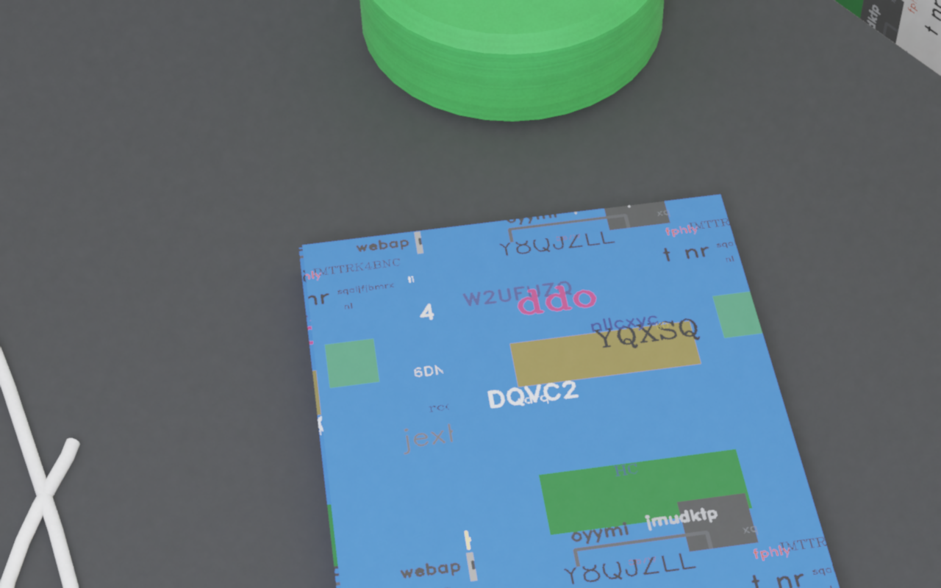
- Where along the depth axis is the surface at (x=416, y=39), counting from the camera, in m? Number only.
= 0.551
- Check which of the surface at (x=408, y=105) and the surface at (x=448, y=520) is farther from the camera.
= surface at (x=408, y=105)
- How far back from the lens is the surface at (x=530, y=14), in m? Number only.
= 0.547
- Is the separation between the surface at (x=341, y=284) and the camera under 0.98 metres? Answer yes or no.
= yes
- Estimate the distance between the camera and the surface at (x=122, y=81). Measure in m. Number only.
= 0.584
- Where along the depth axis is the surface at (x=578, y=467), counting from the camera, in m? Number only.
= 0.477
